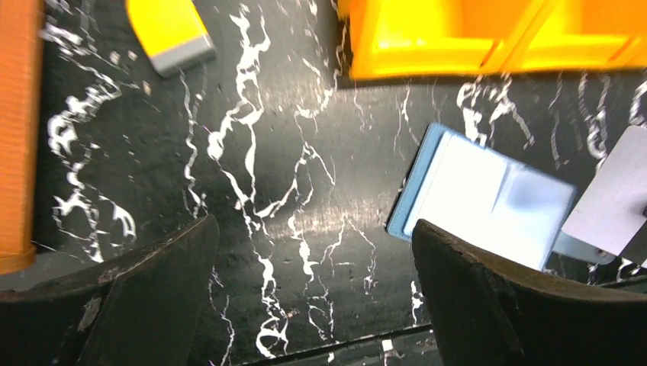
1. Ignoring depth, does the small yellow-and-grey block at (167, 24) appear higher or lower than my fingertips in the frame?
higher
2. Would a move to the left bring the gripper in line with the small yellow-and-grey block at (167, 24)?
yes
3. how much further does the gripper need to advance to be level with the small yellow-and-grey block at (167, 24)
13.9 cm
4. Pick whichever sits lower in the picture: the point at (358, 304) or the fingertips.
the point at (358, 304)
